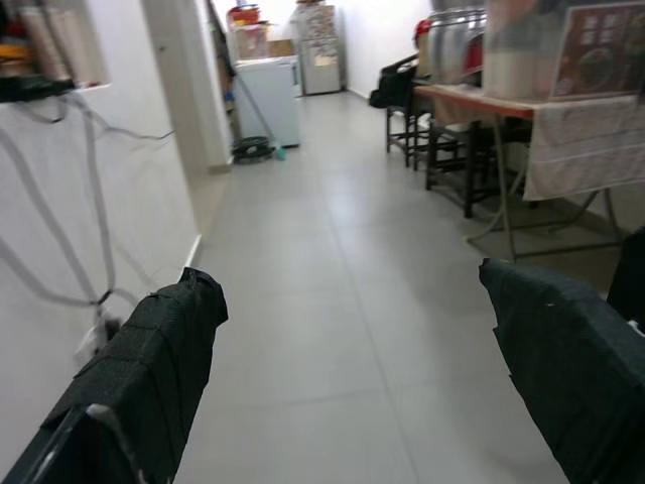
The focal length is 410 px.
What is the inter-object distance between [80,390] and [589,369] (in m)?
0.08

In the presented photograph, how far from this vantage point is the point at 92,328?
933 millimetres

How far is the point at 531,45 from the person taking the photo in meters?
0.97

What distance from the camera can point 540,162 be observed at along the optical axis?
98.5cm

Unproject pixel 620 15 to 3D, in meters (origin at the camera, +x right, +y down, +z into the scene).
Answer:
(0.635, -0.489, 0.892)

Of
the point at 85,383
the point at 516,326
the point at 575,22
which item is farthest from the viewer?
the point at 575,22

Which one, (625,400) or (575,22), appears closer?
(625,400)

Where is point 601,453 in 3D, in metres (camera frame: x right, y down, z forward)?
(0.043, 0.033, 0.064)

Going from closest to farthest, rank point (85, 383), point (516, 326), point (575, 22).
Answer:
point (85, 383) → point (516, 326) → point (575, 22)

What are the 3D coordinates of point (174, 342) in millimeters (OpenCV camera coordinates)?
(-28, 18, 76)

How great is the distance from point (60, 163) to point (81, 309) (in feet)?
1.03

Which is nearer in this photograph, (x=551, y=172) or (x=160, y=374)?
(x=160, y=374)

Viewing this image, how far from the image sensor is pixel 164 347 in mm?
73

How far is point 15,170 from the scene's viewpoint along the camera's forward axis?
737mm

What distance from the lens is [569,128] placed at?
3.134ft

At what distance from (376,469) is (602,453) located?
989 mm

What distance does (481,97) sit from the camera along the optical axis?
1.17m

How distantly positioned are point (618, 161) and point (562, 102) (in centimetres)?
20.9

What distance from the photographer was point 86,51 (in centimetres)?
110.9

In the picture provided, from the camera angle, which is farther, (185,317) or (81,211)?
(81,211)

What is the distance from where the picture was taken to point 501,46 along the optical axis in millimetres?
1068

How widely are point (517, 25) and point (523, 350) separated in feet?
3.74

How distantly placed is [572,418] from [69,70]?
1.28 metres
